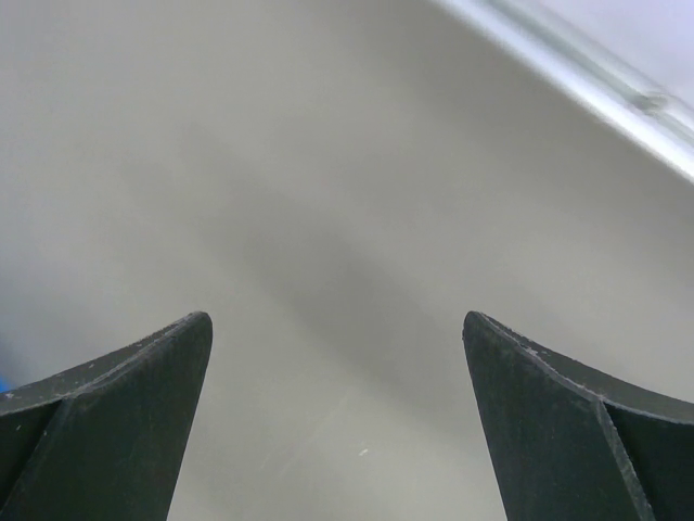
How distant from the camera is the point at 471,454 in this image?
25.0 centimetres

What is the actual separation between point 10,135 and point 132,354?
0.977 ft

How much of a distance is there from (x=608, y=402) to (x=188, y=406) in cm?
11.0

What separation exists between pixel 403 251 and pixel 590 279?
10.7cm

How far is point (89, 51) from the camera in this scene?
294mm

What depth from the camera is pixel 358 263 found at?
0.856ft

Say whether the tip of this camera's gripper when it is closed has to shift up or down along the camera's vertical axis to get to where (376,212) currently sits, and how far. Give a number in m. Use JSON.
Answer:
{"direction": "up", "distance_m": 0.052}

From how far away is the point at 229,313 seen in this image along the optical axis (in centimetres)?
27.3

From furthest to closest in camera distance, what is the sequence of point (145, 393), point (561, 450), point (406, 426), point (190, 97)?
point (190, 97) → point (406, 426) → point (145, 393) → point (561, 450)

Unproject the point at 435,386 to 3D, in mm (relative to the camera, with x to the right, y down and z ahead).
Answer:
(53, 73, 253)

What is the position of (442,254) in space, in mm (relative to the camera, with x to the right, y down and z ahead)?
(57, -6, 254)

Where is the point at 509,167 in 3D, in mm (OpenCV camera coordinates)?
(95, -57, 249)

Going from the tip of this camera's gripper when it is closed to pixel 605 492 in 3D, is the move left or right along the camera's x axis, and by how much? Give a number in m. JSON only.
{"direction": "right", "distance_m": 0.046}

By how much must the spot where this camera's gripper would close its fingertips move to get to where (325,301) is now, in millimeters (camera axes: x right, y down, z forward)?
(-9, 3, 115)

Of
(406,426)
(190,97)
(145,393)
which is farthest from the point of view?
(190,97)

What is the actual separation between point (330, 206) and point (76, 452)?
0.204m

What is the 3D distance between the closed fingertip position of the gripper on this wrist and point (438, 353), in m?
0.124

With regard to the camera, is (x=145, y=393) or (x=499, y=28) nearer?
(x=145, y=393)

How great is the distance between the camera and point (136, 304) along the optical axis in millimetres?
283

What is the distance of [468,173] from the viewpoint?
0.828 ft

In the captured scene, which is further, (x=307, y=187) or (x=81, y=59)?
(x=81, y=59)

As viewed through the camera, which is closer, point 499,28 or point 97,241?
point 499,28

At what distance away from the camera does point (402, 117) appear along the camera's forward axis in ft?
0.849

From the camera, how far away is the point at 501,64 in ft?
0.833

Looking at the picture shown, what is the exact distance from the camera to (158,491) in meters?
0.109

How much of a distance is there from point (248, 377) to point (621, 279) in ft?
0.753

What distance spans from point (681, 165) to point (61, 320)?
40.3 centimetres
